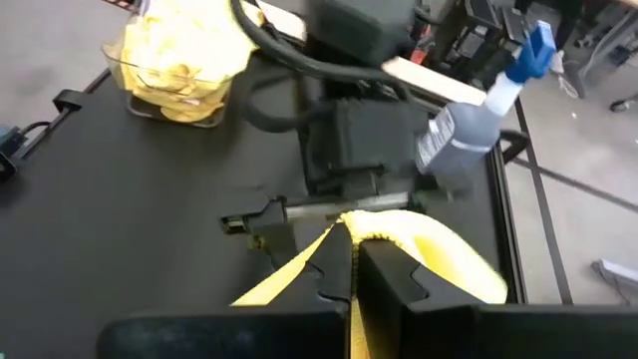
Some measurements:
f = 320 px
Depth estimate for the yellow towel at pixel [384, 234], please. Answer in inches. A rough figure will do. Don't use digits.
Four inches

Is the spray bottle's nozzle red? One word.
Blue

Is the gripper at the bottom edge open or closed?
The gripper is closed on a yellow cloth.

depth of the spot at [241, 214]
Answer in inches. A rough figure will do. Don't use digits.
Eight inches

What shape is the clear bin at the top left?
Roughly rectangular, open-topped box

